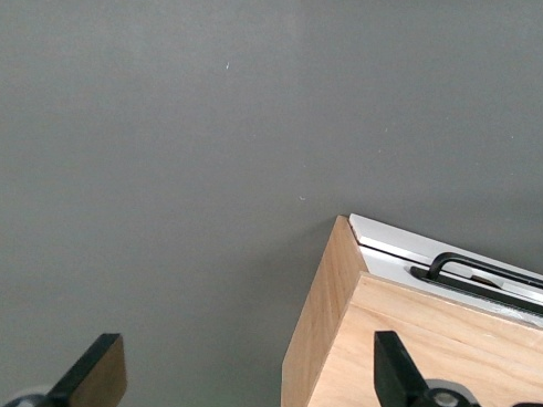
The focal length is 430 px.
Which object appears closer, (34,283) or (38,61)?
(38,61)

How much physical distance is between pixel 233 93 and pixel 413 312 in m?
0.350

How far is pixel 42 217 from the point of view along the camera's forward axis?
2.035 feet

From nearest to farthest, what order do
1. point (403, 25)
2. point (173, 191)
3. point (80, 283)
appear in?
point (403, 25) → point (173, 191) → point (80, 283)

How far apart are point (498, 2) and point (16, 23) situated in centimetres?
62.0

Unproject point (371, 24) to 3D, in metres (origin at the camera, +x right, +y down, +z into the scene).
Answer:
(0.127, -0.228, 0.540)

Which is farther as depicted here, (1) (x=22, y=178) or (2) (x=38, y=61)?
(1) (x=22, y=178)

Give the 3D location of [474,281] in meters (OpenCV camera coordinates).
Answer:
(0.212, 0.081, 0.442)

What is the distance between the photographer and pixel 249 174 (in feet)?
1.947

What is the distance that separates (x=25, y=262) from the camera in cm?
63.8

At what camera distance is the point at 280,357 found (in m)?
0.658

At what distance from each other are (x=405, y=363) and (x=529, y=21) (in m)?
0.569

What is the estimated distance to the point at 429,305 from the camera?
0.403m

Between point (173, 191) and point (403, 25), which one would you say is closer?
point (403, 25)

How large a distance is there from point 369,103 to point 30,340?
0.621m

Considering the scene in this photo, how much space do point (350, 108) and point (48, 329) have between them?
55.9 centimetres

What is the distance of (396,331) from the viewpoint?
0.411 meters

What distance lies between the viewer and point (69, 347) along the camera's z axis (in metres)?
0.670

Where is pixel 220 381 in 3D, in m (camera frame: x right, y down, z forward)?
(-0.079, 0.278, 0.673)

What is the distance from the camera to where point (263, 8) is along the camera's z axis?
21.29 inches

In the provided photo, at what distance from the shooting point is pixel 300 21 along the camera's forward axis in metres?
0.543

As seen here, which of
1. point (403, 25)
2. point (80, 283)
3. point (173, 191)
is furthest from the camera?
point (80, 283)

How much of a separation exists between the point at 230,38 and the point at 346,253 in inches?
12.25
